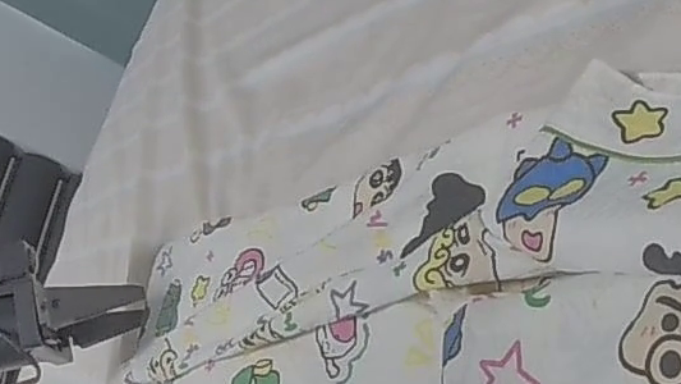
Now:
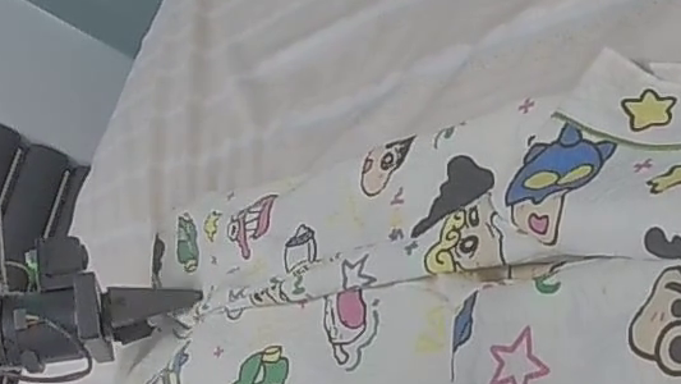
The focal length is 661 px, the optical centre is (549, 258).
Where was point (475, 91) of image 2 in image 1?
[463, 101]
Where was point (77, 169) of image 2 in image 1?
[69, 179]
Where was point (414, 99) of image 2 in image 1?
[402, 108]
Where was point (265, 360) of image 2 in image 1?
[256, 374]
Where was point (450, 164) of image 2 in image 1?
[436, 182]
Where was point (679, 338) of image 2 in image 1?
[669, 353]
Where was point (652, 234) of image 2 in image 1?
[650, 250]
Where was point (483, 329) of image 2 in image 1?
[473, 343]
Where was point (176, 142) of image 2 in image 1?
[167, 152]
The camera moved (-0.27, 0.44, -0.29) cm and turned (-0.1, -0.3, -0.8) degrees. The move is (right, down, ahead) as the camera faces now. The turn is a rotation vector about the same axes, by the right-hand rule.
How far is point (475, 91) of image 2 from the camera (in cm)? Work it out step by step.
Same point in image 1: (463, 101)
Lens distortion: small
With the camera's turn undone = (463, 101) rotated by (0.1, 0.3, 0.8) degrees = (469, 99)
Disparity in y = 99 − 91 = 8 px, too small to triangulate
Depth ≈ 35.9 cm
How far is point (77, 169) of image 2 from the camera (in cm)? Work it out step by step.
Same point in image 1: (69, 179)
Lens distortion: too large to triangulate
Depth ≈ 198.0 cm
